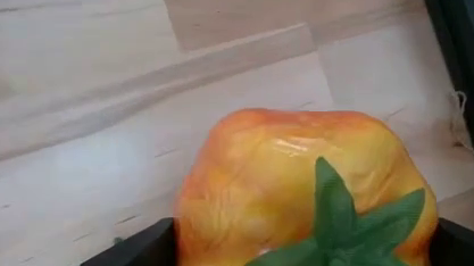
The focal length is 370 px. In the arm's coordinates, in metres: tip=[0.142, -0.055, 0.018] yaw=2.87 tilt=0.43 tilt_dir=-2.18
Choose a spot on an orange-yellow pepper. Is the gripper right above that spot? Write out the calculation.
Orange-yellow pepper: at (305, 239)
Going straight down, the gripper lands at: (305, 235)
Offset right in the picture ≈ -0.006 m
Offset up in the picture ≈ 0.002 m
Picture right, in the arm's axes = (cos(yaw), sin(yaw)) = (cos(2.87), sin(2.87)) = (-0.963, 0.268)
Picture up, in the arm's axes = (-sin(yaw), cos(yaw)) = (-0.268, -0.963)
Move = offset right · picture right + offset up · picture up = -0.006 · (-0.963, 0.268) + 0.002 · (-0.268, -0.963) = (0.005, -0.004) m
Goal = tip + move = (0.142, -0.055) + (0.005, -0.004) = (0.147, -0.059) m
Length of the move = √(0.005² + (-0.004)²) = 0.006 m
Lined up (within 0.02 m)? 0.006 < 0.02, so yes
